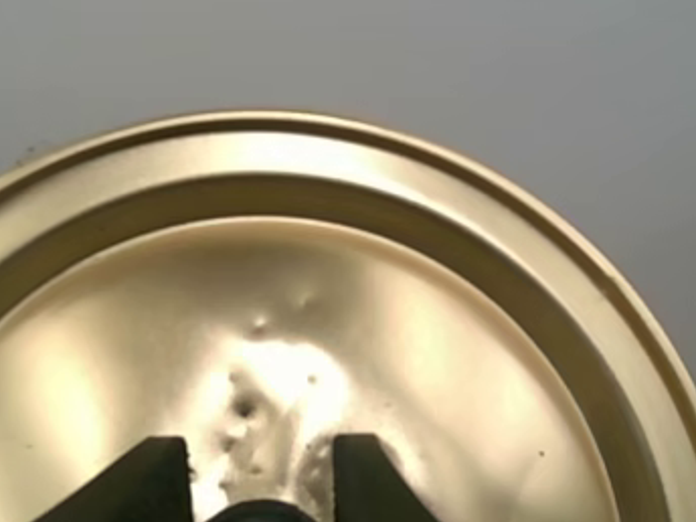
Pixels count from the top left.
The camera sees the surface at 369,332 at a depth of 16.7 cm.
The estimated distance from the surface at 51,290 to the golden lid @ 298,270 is 5.2 cm.
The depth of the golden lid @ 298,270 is 16.9 cm.
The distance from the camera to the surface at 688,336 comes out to 39.3 cm.
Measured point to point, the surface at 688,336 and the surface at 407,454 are 28.2 cm apart.
